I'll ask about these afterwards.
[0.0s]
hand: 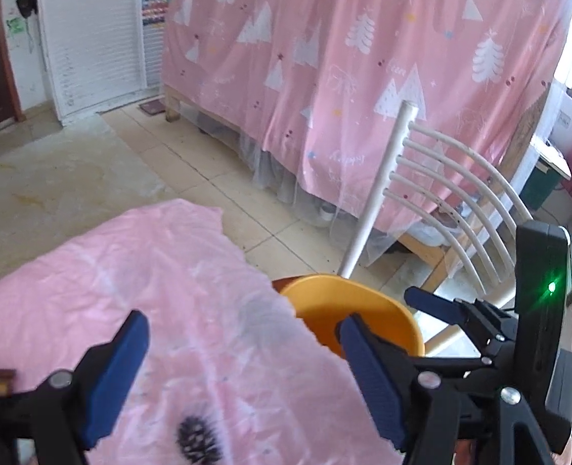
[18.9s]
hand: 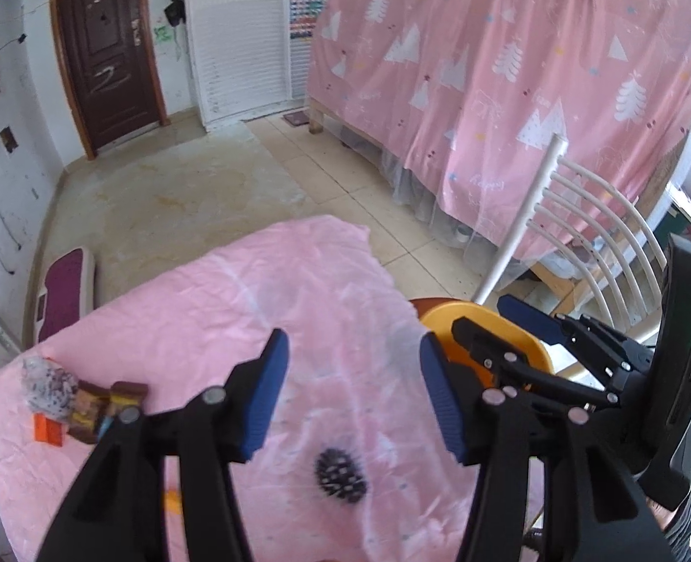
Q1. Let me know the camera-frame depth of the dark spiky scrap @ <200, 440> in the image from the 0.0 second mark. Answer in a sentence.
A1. That's 169 mm.

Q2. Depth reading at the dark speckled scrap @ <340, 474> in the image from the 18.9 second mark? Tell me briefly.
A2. 172 mm or so.

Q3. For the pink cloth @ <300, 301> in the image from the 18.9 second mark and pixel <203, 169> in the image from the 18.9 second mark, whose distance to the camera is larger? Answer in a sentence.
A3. Pixel <203, 169> in the image from the 18.9 second mark is further.

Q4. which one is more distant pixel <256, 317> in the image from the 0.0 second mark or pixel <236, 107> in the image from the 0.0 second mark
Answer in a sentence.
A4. Pixel <236, 107> in the image from the 0.0 second mark is deeper.

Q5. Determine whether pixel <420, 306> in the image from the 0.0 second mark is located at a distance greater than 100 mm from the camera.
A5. Yes

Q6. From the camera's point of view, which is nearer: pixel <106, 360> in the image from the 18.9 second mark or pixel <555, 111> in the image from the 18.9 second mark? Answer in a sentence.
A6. It looks like pixel <106, 360> in the image from the 18.9 second mark is nearer.

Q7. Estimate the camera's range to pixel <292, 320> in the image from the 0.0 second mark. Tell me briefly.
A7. Somewhere near 265 mm.

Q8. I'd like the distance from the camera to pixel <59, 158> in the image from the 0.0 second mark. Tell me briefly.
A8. Estimated at 1554 mm.

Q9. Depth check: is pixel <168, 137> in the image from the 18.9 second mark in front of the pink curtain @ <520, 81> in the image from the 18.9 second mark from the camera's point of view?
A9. No

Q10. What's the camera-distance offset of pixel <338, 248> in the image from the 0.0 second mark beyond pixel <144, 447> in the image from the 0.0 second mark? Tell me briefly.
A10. About 1229 mm further away.

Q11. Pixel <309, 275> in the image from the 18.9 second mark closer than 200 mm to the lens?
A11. No

